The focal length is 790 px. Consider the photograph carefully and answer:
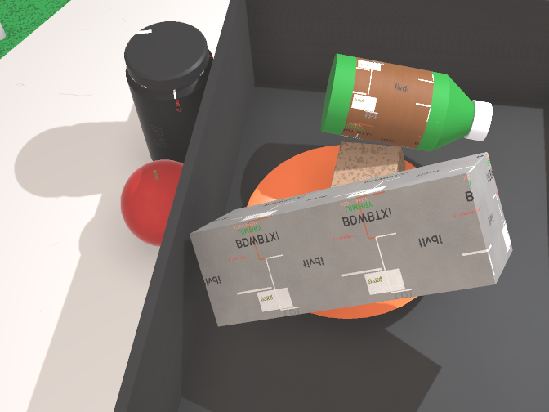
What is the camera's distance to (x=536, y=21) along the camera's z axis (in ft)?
2.073

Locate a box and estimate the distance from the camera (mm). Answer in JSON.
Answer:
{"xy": [357, 244], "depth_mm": 486}

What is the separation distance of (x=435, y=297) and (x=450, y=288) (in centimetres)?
13.9

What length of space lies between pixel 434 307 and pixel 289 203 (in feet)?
0.485

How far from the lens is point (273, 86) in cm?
74.0

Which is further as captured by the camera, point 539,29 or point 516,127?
point 516,127

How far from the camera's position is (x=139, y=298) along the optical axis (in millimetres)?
623

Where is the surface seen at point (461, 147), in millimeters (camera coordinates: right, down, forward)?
(161, -50, 685)

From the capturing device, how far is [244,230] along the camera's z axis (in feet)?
1.693

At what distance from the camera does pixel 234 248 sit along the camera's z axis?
0.522 meters

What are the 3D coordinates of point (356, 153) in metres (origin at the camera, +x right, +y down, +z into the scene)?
(0.065, -0.042, 0.626)

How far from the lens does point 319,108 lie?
0.720 meters

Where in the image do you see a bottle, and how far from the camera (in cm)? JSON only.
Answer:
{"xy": [399, 105], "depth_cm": 58.3}

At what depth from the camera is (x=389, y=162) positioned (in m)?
0.615

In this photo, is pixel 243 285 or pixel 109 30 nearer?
pixel 243 285

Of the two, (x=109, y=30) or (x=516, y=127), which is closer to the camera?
(x=516, y=127)

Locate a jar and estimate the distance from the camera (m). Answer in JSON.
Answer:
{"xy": [167, 84], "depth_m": 0.594}

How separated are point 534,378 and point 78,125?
446 mm

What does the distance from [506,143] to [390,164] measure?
132 millimetres

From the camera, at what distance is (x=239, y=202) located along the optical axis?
666 millimetres
